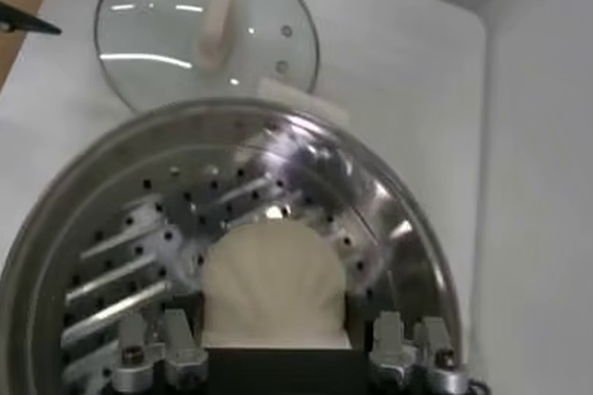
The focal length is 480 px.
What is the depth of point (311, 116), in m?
0.341
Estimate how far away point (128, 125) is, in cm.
31.5
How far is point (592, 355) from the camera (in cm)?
41.2
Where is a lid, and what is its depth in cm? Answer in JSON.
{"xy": [206, 28], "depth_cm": 52.5}
